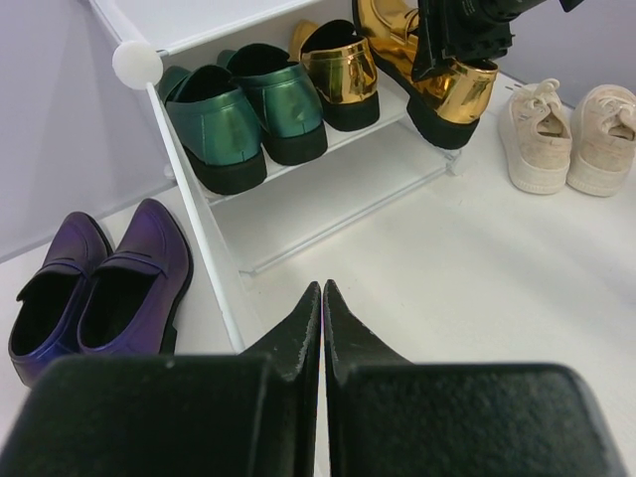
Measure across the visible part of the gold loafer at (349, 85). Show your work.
True span ~ 15.3 cm
Endpoints: (315, 23), (370, 124)
Span in the image = sqrt((370 - 315)**2 + (124 - 23)**2) = 115 px
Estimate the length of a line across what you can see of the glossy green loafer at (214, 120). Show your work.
True span ~ 14.1 cm
Endpoints: (192, 72), (246, 189)
Span in the image = sqrt((246 - 192)**2 + (189 - 72)**2) = 129 px
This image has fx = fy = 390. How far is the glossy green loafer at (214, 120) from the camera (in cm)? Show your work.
Distance = focal length * true span / span in the image = 390 * 14.1 / 129 = 42.6 cm
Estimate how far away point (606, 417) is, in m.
0.407
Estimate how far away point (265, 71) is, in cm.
46.9
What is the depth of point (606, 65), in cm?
72.1
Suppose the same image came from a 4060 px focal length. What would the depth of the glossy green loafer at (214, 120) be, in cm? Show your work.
Distance = focal length * true span / span in the image = 4060 * 14.1 / 129 = 443.8 cm
